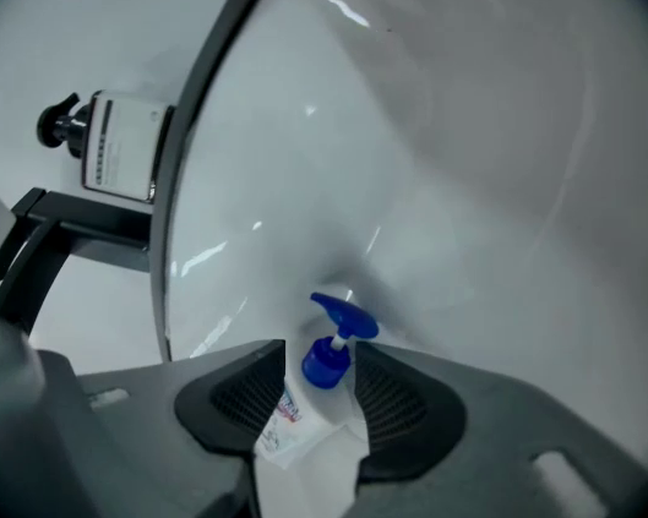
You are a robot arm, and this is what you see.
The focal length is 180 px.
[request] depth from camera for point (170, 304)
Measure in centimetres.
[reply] In this image, the depth of point (170, 304) is roughly 13 centimetres.
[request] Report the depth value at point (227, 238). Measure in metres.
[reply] The depth of point (227, 238) is 0.10 metres.
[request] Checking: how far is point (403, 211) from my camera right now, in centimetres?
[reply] Point (403, 211) appears at a camera distance of 8 centimetres.
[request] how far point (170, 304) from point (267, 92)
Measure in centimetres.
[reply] Point (267, 92) lies at a distance from point (170, 304) of about 17 centimetres.
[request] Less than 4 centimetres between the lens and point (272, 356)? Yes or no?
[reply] No.
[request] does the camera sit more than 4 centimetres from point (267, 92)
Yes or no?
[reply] Yes.
